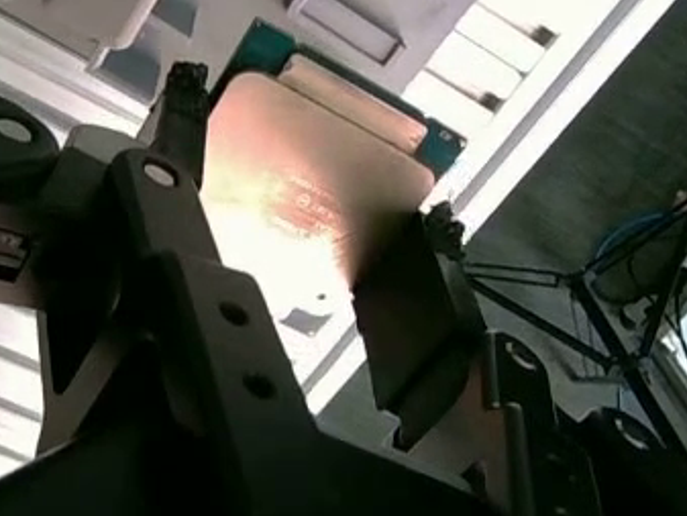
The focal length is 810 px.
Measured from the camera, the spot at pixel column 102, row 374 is 0.09 meters away.
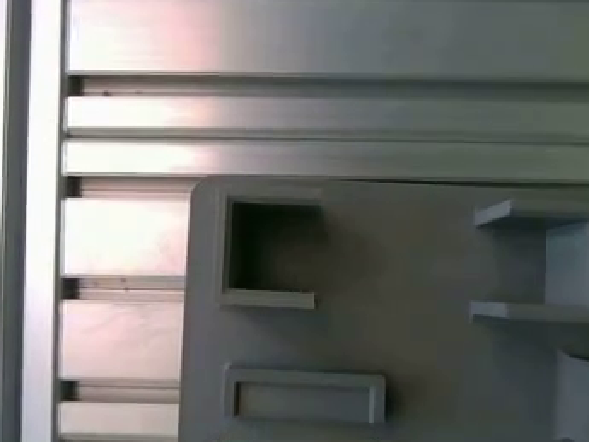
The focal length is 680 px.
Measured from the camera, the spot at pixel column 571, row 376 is 0.25 meters away.
